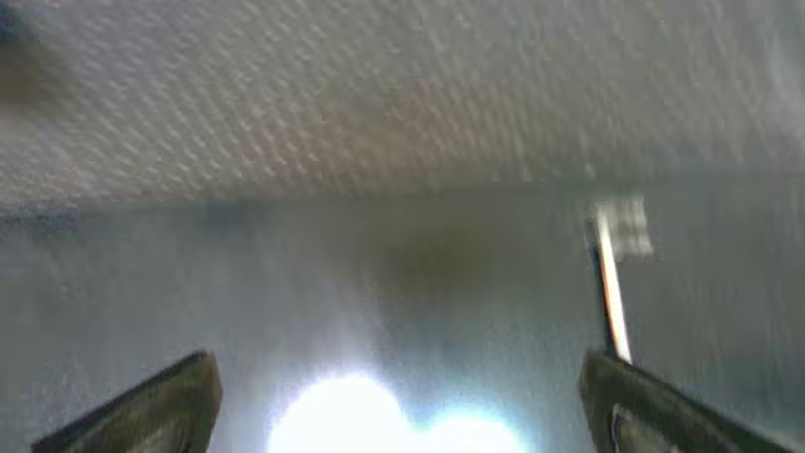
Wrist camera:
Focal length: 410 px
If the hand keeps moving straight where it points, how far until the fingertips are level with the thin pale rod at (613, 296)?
~189 millimeters
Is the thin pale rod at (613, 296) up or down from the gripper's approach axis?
down
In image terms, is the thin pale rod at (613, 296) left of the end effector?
nope
